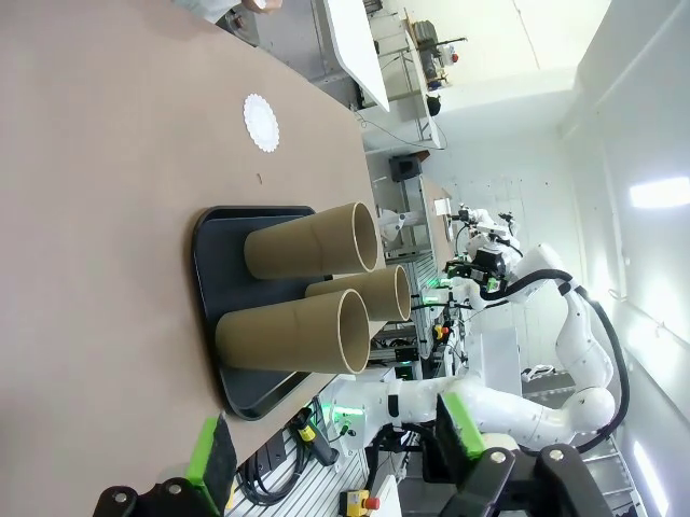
Operator: From this photo, how wide is the cup at 317,333?
(A) 0.021 m
(B) 0.011 m
(C) 0.038 m
(D) 0.070 m
Robot: D
Operator: How long does the cup at 317,333 measure from end to end?
(A) 0.169 m
(B) 0.083 m
Robot: A
Operator: Which has the lower depth value, the cup at 317,333 or the black tray at 226,285?
(A) the cup
(B) the black tray
Robot: A
Operator: How far do you reckon the cup at 317,333 is from the black tray at 226,285?
(A) 0.154 m
(B) 0.442 m
(C) 0.261 m
(D) 0.091 m
Robot: A
